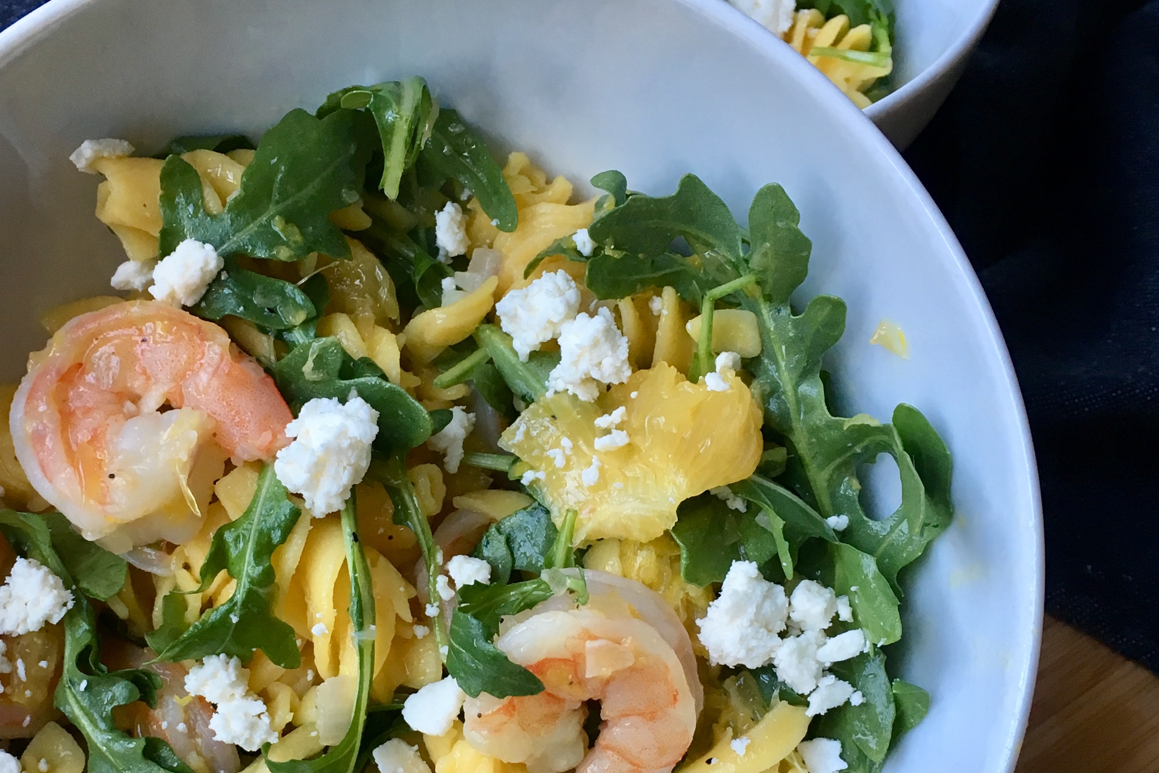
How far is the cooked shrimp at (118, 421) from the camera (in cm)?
24.6
